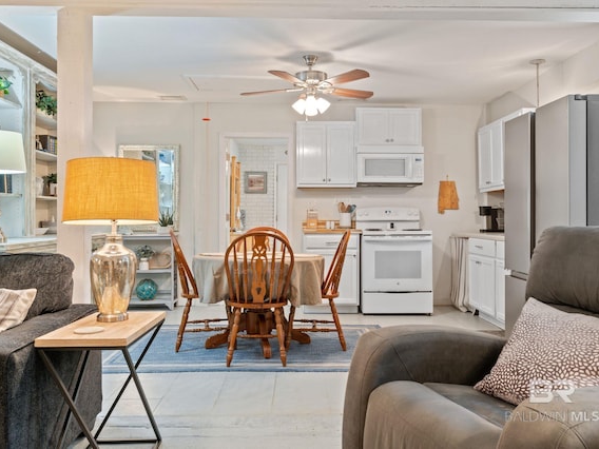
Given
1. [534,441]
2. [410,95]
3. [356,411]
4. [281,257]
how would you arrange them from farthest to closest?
[410,95] → [281,257] → [356,411] → [534,441]

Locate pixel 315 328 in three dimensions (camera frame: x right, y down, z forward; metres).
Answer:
(0.14, 0.87, 4.05)

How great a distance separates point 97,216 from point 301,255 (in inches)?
88.8

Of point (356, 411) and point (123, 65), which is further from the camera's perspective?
point (123, 65)

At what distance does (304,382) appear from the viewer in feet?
9.82

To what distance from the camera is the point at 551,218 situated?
280 centimetres

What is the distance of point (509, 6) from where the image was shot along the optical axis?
2646 millimetres

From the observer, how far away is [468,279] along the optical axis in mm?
5235

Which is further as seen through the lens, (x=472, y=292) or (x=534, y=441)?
(x=472, y=292)

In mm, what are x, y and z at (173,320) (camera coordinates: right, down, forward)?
(-1273, 974, 4870)

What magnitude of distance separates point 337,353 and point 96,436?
190 centimetres

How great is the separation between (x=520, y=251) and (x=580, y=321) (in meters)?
1.70

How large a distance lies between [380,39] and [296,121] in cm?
216

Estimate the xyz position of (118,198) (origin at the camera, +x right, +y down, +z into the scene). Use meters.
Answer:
(-0.70, -0.10, 1.86)

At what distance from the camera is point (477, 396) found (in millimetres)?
1467

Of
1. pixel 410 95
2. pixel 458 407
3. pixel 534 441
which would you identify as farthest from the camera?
pixel 410 95

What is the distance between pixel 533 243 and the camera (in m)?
2.95

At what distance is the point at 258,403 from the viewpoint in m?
2.64

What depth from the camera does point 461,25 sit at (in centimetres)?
346

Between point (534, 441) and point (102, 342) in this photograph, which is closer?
point (534, 441)

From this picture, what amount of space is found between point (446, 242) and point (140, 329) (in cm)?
467

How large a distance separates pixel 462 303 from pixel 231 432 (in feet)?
12.5

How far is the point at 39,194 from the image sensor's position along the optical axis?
164 inches
